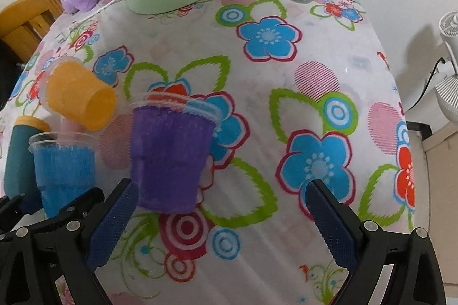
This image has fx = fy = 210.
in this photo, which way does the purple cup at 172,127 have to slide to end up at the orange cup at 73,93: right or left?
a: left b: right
a
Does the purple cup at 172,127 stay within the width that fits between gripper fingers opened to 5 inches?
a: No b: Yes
b
